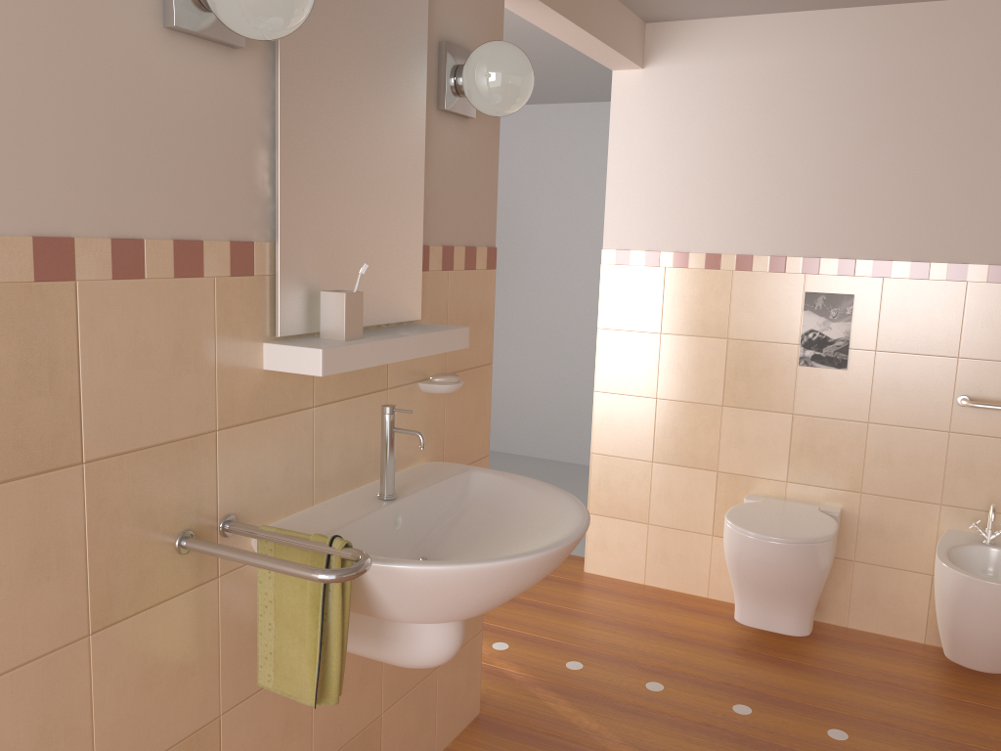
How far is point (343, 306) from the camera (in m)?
1.650
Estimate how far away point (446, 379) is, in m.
2.119
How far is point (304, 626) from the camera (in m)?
1.464
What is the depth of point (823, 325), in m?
3.216
